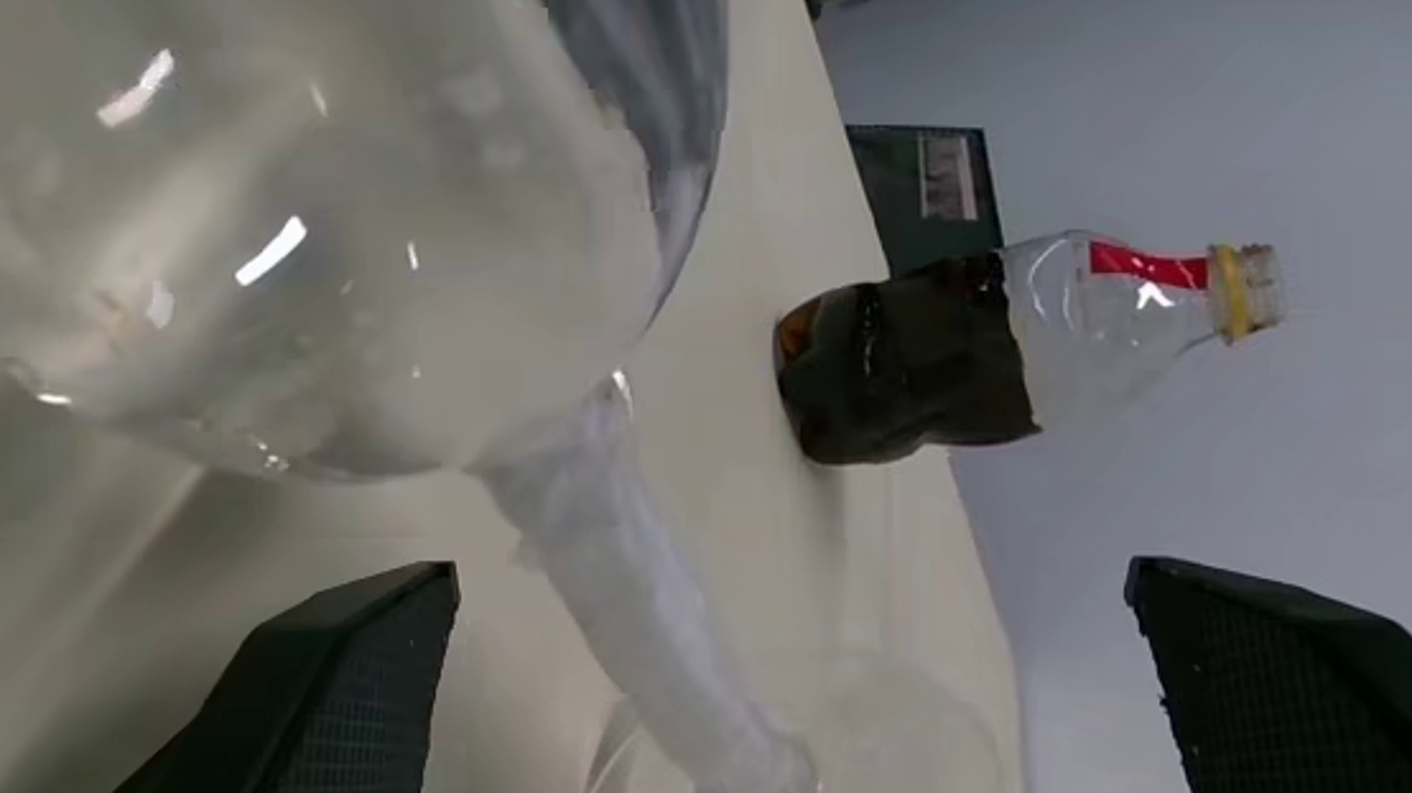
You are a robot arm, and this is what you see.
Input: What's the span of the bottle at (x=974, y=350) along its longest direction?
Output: Looks like 157mm.
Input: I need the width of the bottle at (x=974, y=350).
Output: I'd estimate 60mm.
